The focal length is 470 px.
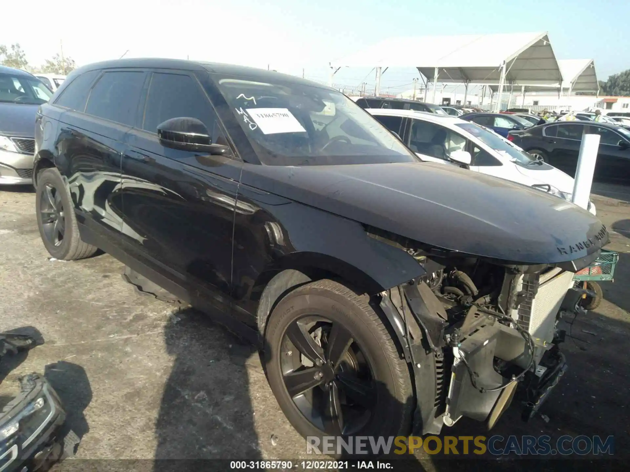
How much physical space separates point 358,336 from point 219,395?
116 cm

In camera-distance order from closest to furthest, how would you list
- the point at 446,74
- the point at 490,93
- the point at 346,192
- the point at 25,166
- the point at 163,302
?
1. the point at 346,192
2. the point at 163,302
3. the point at 25,166
4. the point at 446,74
5. the point at 490,93

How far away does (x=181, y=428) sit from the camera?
2471mm

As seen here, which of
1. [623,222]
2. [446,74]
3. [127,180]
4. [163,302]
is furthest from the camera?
[446,74]

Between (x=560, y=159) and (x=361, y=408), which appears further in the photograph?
(x=560, y=159)

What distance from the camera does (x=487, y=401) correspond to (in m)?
2.05

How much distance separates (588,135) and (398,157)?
2485mm

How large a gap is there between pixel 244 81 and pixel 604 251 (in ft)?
8.43

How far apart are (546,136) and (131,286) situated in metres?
12.2

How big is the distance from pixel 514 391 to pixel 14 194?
7404 mm

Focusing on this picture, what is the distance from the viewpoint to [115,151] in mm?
3344

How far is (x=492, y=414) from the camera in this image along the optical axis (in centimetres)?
210

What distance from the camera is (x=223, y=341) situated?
332 centimetres

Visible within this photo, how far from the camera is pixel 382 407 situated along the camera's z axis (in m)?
2.01

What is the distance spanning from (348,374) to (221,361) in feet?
3.86

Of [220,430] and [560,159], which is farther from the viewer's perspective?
[560,159]

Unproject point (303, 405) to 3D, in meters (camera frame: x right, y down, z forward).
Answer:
(-0.06, 0.89, 2.43)

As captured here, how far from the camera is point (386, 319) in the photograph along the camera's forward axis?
1961 millimetres

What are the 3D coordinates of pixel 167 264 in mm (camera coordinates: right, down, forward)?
(-961, 183, 3041)

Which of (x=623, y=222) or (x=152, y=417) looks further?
(x=623, y=222)

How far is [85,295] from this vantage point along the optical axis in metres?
3.86

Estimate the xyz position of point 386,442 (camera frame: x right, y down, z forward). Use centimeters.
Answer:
(31, 90, 203)

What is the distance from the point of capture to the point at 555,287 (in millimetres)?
2453
